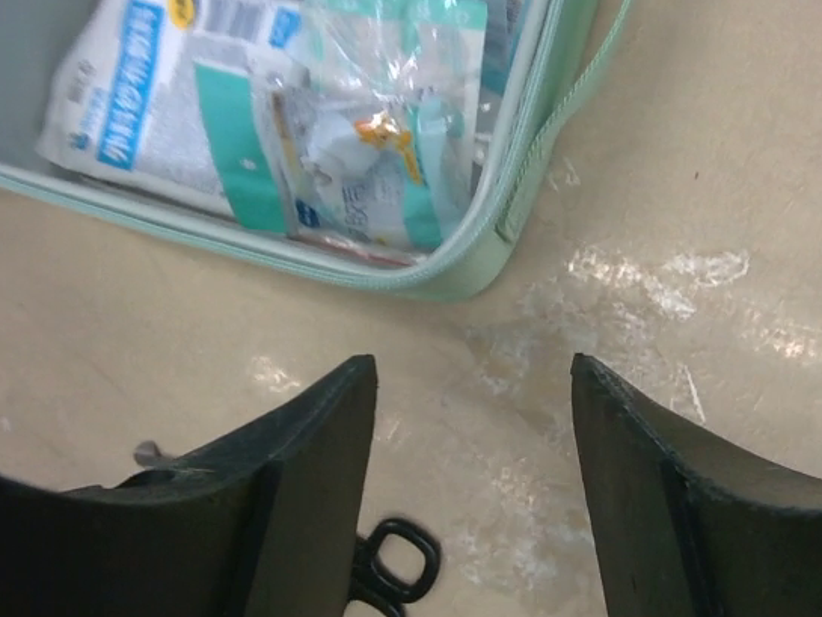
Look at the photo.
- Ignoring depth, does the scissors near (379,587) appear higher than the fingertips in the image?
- No.
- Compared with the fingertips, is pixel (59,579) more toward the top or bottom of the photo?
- Pixel (59,579) is nearer the bottom of the photo than the fingertips.
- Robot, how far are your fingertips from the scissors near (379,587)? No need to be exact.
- My estimate: 0.15 metres.
